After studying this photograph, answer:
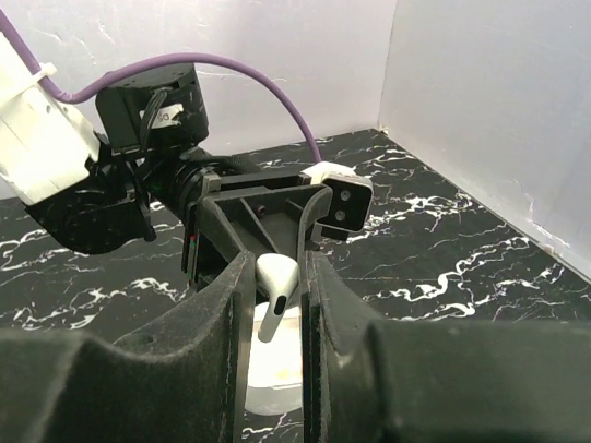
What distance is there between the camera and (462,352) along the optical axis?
0.106 ft

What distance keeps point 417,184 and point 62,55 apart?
21.93 inches

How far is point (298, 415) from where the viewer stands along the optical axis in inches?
14.92

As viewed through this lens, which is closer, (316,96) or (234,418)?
(234,418)

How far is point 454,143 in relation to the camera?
71.9 centimetres

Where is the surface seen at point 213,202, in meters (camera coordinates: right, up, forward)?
(-0.046, 0.011, 0.242)

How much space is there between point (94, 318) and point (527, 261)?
0.527 metres

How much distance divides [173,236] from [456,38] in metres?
0.529

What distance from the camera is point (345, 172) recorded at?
34.0 centimetres

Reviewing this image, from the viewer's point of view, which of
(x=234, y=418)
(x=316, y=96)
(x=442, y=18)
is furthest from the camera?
(x=316, y=96)

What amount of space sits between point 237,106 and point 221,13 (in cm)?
15.1

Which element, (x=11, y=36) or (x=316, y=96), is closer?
(x=11, y=36)

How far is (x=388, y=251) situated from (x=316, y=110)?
14.37 inches

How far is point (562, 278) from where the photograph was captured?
533mm

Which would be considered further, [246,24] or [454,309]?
[246,24]

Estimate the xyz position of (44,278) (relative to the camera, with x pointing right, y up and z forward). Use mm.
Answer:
(-289, -66, 497)

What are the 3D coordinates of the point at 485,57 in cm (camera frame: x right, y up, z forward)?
(28.5, 24.7, 63.0)

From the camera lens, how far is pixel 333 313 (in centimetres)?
8.7

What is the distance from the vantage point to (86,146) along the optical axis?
296mm

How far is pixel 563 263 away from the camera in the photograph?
557mm

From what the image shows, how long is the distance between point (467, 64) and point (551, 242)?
0.298m

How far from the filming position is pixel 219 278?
0.368 feet

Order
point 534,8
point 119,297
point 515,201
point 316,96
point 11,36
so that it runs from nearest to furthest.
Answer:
1. point 11,36
2. point 119,297
3. point 534,8
4. point 515,201
5. point 316,96
